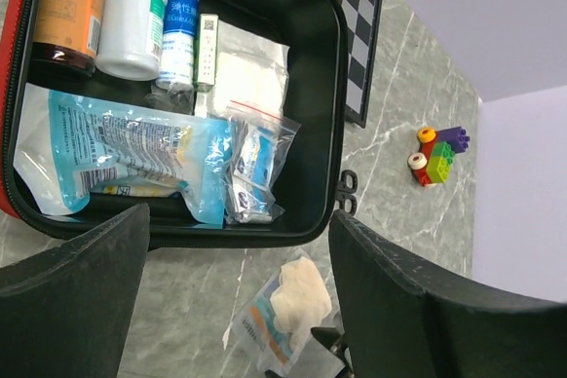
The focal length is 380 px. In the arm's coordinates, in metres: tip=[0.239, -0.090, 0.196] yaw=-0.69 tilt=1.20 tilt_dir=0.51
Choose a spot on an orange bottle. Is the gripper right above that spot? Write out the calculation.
Orange bottle: pixel (70, 12)
Spot straight below the gripper: (78, 222)
Gap right in the picture ~ -0.035 m
Gap up in the picture ~ 0.129 m
Picture right, in the arm's axes = (cos(yaw), sin(yaw)) = (cos(-0.69), sin(-0.69)) = (0.771, -0.637)
Picture up, in the arm's axes = (-sin(yaw), cos(yaw)) = (0.637, 0.771)
Move = gap right * picture right + gap up * picture up = -0.035 * (0.771, -0.637) + 0.129 * (0.637, 0.771) = (0.055, 0.122) m
Target = tip + move = (0.239, -0.090) + (0.055, 0.122) = (0.294, 0.032) m
Length of the move = sqrt(0.055**2 + 0.122**2) = 0.134 m
Lined up (within 0.02 m)? 0.134 >= 0.02, so no
